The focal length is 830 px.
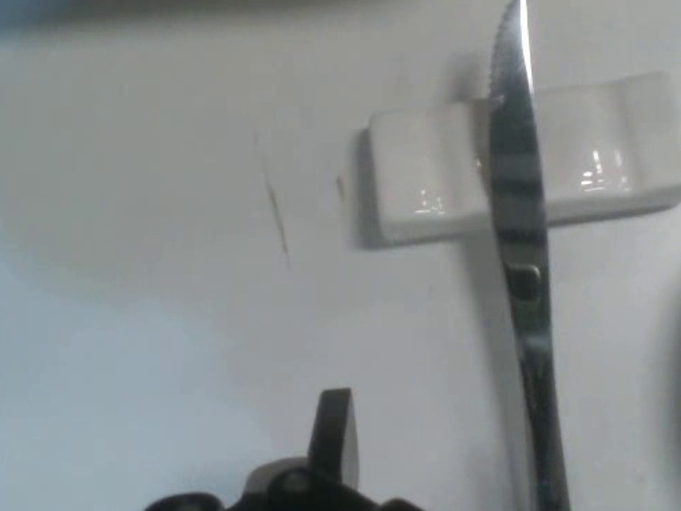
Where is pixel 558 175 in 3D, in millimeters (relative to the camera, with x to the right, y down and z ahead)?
(70, -26, 267)

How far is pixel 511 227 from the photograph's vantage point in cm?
27.0

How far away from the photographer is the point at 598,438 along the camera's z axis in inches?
10.51

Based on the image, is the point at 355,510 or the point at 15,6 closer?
the point at 355,510

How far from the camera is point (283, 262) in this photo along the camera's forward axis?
0.948 feet

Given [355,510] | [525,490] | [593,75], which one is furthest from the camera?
[593,75]

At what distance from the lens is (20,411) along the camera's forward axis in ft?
0.938

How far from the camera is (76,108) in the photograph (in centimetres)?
30.8

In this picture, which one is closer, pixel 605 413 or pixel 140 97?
pixel 605 413

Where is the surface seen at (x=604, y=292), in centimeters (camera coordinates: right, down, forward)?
(8.8, 1.3, 27.7)

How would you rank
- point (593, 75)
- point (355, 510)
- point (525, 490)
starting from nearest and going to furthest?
point (355, 510) → point (525, 490) → point (593, 75)

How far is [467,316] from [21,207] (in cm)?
16.0

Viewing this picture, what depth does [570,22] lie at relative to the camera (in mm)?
299

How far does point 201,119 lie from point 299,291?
7.2cm

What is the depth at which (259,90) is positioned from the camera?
0.303 metres

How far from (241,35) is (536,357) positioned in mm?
156

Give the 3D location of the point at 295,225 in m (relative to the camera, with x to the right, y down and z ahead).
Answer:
(-0.016, -0.011, 0.292)

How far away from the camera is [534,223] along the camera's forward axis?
0.269 meters

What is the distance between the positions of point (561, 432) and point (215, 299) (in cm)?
12.3

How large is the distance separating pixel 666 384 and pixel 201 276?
159 millimetres

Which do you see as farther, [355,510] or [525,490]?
[525,490]

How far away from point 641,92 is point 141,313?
183 millimetres

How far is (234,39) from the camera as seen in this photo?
308 mm
